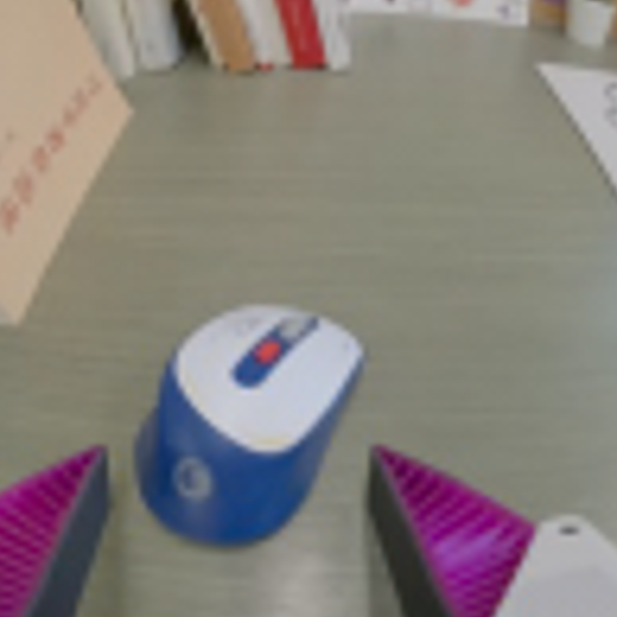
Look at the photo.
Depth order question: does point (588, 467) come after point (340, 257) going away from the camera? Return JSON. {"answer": false}
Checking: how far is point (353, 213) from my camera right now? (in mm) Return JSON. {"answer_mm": 324}
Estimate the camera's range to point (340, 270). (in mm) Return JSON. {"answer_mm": 295}
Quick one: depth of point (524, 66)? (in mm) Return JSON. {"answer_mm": 464}
